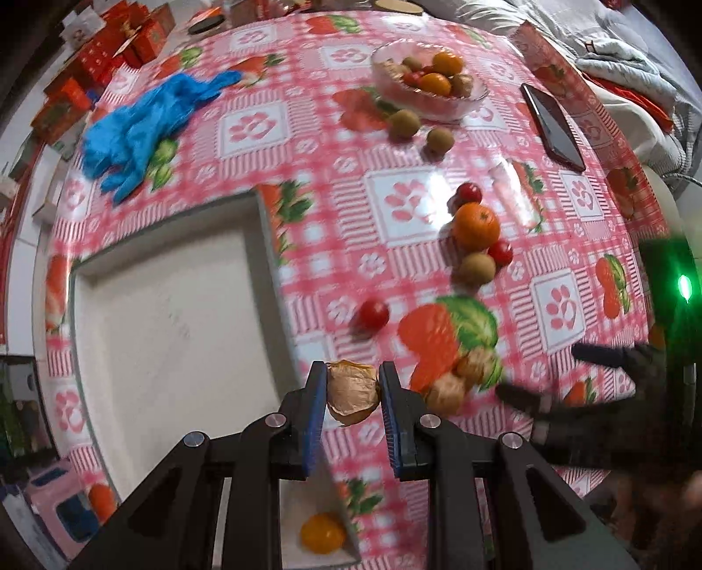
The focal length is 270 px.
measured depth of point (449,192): 22.0 cm
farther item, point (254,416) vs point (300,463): Point (254,416)
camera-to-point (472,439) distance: 7.3 cm
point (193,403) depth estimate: 17.4 cm
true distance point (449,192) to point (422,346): 13.8 cm
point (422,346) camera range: 19.7 cm
